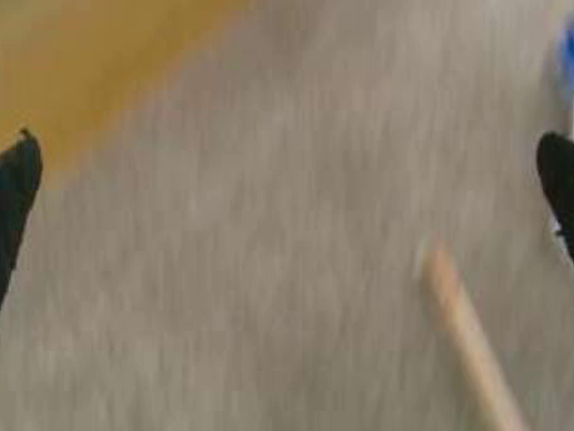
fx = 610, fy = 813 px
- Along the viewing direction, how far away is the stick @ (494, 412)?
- About 32 centimetres.
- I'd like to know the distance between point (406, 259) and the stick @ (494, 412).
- Looks like 8 centimetres.
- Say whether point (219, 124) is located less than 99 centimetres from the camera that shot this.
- Yes
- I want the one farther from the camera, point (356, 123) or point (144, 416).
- That would be point (356, 123).
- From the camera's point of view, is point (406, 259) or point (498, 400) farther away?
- Point (406, 259) lies farther out.
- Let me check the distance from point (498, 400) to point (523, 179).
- Best guess: 11 centimetres.
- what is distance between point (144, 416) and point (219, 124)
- The distance is about 18 centimetres.
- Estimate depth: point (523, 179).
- 38 centimetres from the camera.
